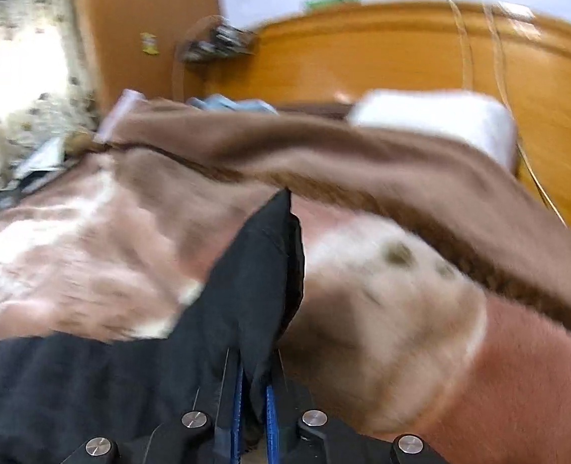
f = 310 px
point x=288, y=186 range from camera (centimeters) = 38
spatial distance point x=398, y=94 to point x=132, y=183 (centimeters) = 51
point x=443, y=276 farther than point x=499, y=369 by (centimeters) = 6
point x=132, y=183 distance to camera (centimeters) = 52
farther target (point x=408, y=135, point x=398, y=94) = point x=398, y=94
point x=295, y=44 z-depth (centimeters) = 75
